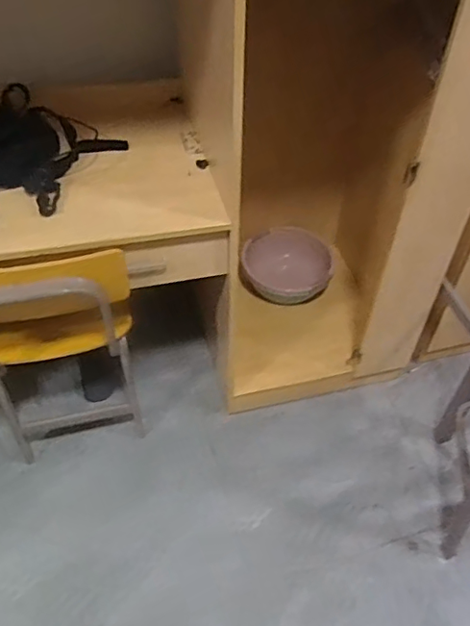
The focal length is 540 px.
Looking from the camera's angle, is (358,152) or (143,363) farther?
(358,152)

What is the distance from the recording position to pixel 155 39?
1.439 meters

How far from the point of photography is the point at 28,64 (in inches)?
58.84

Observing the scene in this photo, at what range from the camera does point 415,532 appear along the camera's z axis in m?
1.410

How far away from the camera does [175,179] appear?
1.195 metres

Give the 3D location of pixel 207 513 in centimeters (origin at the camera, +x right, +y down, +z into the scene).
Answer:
(-7.0, 51.4, 140.1)

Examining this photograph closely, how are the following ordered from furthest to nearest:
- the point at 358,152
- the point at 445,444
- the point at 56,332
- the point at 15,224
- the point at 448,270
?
the point at 358,152, the point at 445,444, the point at 448,270, the point at 56,332, the point at 15,224

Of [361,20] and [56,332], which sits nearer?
[56,332]

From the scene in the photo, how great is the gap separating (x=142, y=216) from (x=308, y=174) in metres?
0.961

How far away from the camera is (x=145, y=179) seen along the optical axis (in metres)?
1.192

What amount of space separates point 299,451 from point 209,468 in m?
0.258

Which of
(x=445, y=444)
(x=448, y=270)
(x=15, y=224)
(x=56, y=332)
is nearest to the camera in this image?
(x=15, y=224)

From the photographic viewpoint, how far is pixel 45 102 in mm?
1558

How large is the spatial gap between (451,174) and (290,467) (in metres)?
0.864

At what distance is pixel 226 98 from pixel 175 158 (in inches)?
12.30

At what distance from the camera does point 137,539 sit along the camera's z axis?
1.388 m

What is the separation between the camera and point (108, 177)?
1.188 metres

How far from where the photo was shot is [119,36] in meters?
1.445

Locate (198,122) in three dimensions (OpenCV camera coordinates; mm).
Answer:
(-87, -460, 1291)

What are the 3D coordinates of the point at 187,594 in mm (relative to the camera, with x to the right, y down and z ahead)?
(-111, 674, 1318)

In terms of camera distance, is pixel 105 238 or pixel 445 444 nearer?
pixel 105 238

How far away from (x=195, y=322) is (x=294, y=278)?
40.4 cm

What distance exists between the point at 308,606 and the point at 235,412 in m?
0.511
